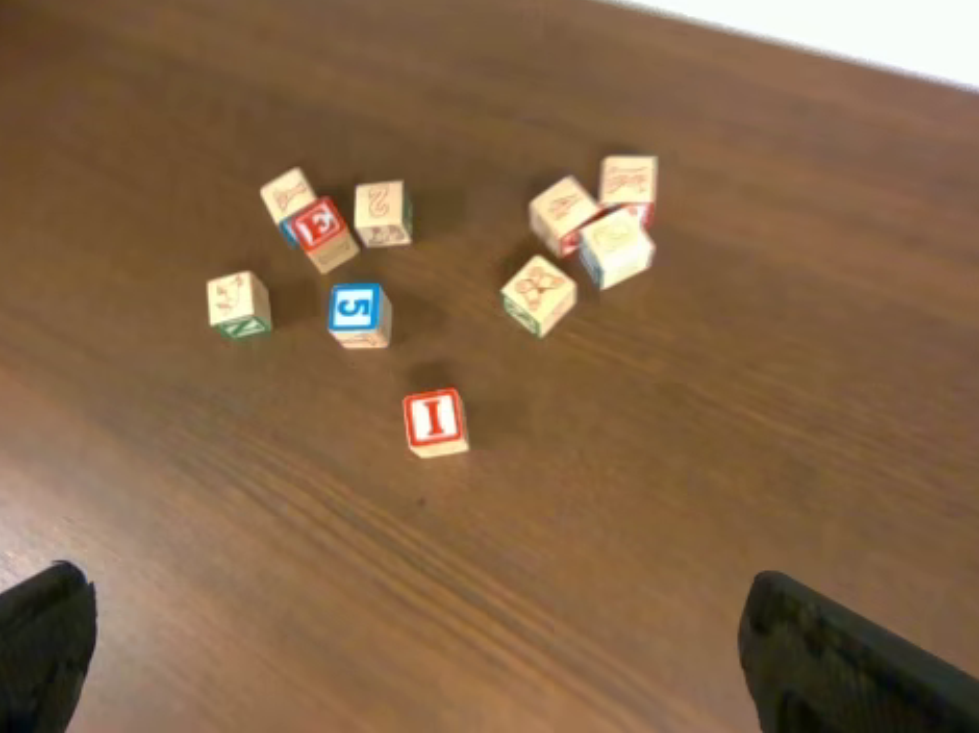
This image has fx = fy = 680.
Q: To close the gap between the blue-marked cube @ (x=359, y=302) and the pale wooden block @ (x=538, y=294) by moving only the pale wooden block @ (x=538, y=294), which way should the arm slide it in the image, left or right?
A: left
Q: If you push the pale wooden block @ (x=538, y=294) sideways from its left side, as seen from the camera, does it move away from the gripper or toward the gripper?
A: away from the gripper
